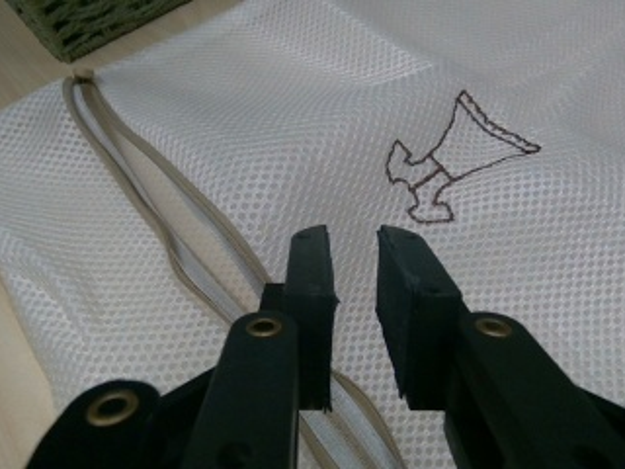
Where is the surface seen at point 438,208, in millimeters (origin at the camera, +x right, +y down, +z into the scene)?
(57, -12, 190)

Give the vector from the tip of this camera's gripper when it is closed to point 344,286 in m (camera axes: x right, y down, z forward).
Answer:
(0.004, 0.013, 0.063)

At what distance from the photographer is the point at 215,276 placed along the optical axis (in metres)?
0.18

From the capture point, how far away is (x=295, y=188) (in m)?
0.17

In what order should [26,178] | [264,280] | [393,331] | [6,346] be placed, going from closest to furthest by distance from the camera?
[393,331], [264,280], [6,346], [26,178]

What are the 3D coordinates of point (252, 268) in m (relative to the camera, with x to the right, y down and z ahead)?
(-0.023, 0.013, 0.164)

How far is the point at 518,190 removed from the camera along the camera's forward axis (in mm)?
190

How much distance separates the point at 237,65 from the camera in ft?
0.80

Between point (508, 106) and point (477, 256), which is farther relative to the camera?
point (508, 106)

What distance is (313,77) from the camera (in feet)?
0.76

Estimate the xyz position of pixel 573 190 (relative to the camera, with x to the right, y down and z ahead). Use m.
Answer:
(0.116, -0.020, 0.186)

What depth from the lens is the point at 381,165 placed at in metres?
0.19

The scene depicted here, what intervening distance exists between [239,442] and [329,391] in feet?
0.12

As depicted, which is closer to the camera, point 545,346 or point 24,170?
point 545,346

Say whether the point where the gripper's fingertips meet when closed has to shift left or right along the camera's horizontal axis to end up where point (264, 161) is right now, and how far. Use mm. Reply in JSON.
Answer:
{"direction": "left", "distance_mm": 29}

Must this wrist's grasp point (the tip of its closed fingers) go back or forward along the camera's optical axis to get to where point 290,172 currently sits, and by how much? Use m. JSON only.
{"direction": "forward", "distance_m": 0.062}

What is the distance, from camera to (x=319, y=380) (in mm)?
83

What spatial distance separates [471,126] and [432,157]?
29mm

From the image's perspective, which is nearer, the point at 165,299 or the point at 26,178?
the point at 165,299

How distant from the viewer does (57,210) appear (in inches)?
7.95

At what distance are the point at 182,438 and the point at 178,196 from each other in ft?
0.50

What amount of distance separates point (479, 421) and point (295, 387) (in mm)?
31

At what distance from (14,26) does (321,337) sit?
32.3 cm

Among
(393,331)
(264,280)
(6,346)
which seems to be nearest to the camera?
(393,331)

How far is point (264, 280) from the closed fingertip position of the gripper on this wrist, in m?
0.05

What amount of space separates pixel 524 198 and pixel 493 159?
0.02 meters

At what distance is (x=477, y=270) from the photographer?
0.591 feet
